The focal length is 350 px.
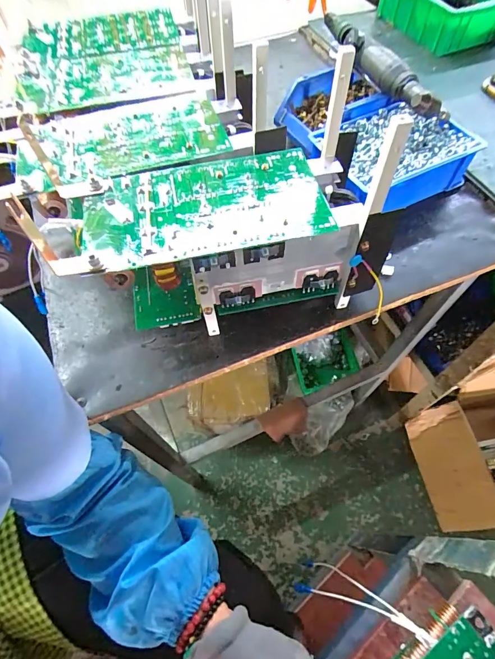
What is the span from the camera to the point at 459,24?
667 millimetres

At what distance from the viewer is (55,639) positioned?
0.389 metres

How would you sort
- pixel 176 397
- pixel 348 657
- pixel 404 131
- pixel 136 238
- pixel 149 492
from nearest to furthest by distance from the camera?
pixel 404 131
pixel 136 238
pixel 149 492
pixel 348 657
pixel 176 397

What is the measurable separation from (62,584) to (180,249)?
15.17 inches

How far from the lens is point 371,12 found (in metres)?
0.785

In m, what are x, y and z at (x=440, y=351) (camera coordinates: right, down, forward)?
(0.442, 0.051, 0.807)

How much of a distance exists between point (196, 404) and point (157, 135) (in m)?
0.719

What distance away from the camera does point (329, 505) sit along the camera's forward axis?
1.009m

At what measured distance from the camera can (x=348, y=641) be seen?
1.439 ft

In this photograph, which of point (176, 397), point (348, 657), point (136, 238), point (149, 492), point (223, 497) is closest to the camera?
point (136, 238)

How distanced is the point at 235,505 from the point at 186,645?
2.331 ft

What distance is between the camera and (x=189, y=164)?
0.358 m

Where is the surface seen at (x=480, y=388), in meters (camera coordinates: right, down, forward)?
(0.644, 0.164, 0.972)

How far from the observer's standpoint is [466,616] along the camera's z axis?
13.29 inches

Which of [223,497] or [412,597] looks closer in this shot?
[412,597]

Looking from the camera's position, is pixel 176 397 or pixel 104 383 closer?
pixel 104 383

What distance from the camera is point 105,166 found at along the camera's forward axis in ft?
1.204

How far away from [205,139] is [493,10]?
697mm

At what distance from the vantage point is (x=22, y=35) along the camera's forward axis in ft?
1.724

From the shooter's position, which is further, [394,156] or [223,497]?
[223,497]

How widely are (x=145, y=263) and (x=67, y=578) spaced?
1.177 feet

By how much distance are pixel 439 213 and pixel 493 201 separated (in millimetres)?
76

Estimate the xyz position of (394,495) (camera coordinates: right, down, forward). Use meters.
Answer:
(0.419, 0.475, 1.005)
